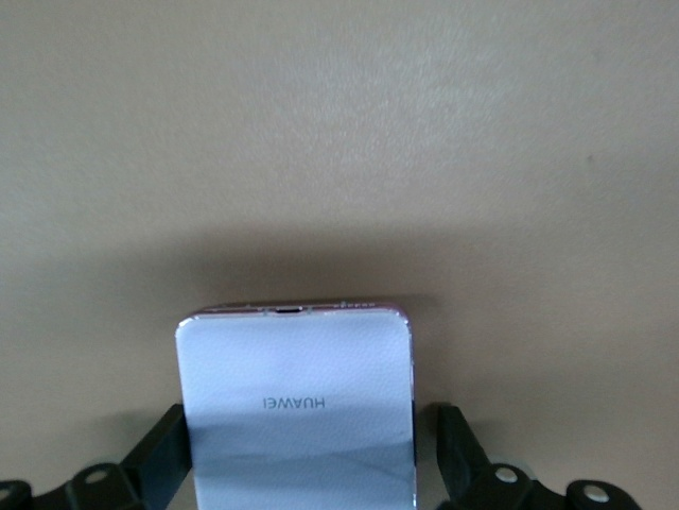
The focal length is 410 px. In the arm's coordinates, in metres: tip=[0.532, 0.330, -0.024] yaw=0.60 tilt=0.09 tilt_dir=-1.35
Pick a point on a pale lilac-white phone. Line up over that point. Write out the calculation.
Pale lilac-white phone: at (298, 392)
Going straight down, the gripper lands at: (317, 415)
Offset right in the picture ≈ -0.002 m
Offset up in the picture ≈ 0.027 m
Picture right, in the arm's axes = (cos(yaw), sin(yaw)) = (cos(0.60), sin(0.60)) = (0.825, 0.565)
Picture up, in the arm's axes = (-sin(yaw), cos(yaw)) = (-0.565, 0.825)
Move = offset right · picture right + offset up · picture up = -0.002 · (0.825, 0.565) + 0.027 · (-0.565, 0.825) = (-0.017, 0.021) m
New position = tip + move = (0.532, 0.330) + (-0.017, 0.021) = (0.515, 0.351) m
Length of the move = √((-0.017)² + 0.021²) = 0.027 m
Lined up to begin with (within 0.02 m)? 0.027 ≥ 0.02, so no
